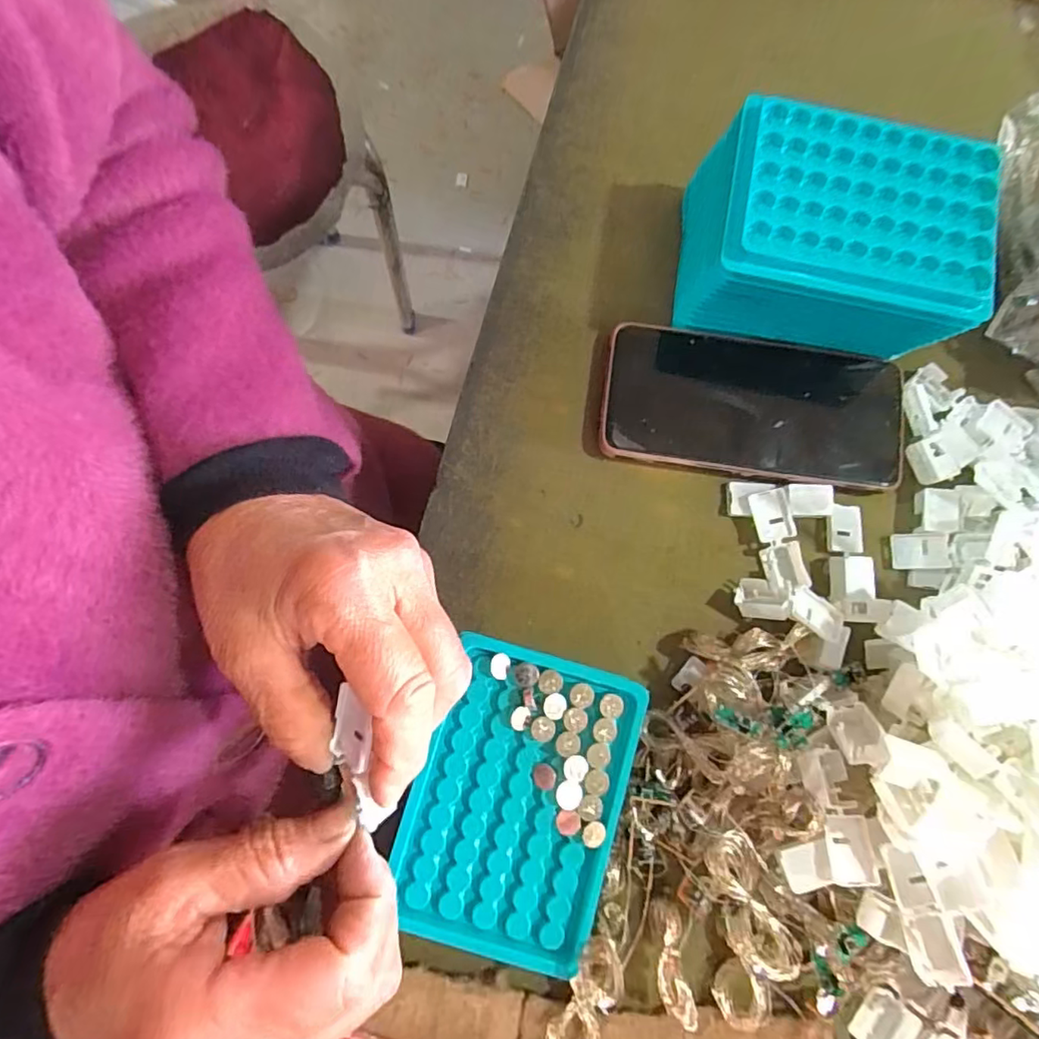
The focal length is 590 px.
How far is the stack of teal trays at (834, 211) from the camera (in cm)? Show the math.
Endpoints: (681, 226), (998, 226)
Actual size ~ 16.7 cm
Apparent size = 998 - 681 = 317 px
Depth = focal length * actual size / apparent size = 590 * 16.7 / 317 = 31.1 cm
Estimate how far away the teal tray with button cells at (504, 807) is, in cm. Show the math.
Endpoints: (560, 658), (471, 954)
Actual size ~ 14.3 cm
Apparent size = sqrt((560 - 471)**2 + (954 - 658)**2) = 309 px
Depth = focal length * actual size / apparent size = 590 * 14.3 / 309 = 27.3 cm
